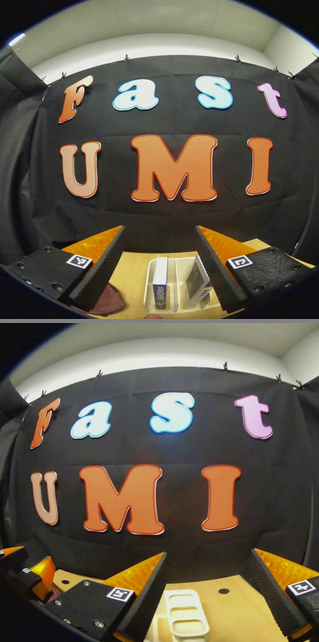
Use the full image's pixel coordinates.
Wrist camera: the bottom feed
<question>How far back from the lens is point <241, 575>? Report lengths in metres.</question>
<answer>0.643 metres</answer>
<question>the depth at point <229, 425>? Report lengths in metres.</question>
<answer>0.608 metres</answer>
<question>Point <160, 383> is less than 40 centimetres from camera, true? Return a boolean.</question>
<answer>false</answer>
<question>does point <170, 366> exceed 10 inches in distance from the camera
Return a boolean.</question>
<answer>true</answer>
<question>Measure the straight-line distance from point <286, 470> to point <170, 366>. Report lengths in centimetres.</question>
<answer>90.6 centimetres</answer>
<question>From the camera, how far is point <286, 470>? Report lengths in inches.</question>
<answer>22.6 inches</answer>
